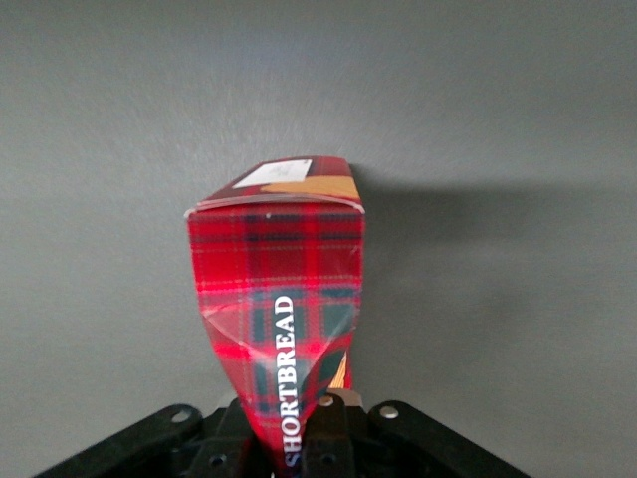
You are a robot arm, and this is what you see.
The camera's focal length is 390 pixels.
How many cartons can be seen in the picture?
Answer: Just one
depth from camera for the tartan carton marked SHORTBREAD at (281, 289)
I need it in mm.
Answer: 88
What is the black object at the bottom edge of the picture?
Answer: It is a gripper with two dark jaws.
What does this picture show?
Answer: A black robotic gripper is holding a red tartan shortbread carton in front of a plain grey surface.
